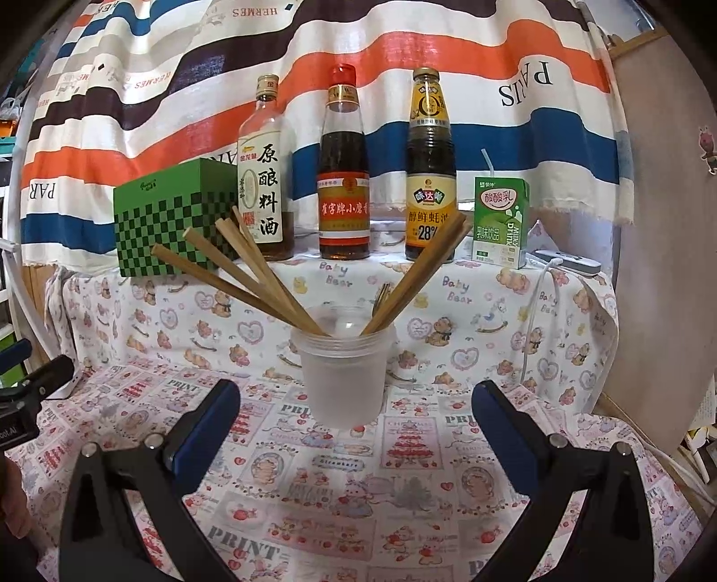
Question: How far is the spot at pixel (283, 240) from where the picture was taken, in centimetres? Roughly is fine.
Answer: 32

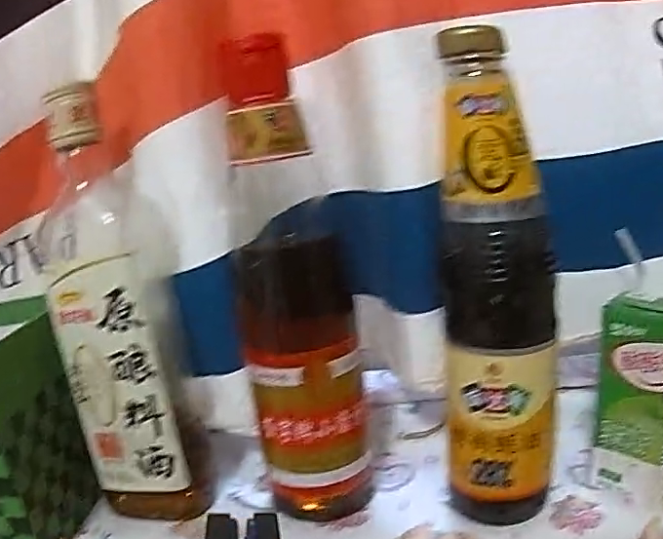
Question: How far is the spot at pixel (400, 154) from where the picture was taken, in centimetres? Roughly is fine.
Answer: 29

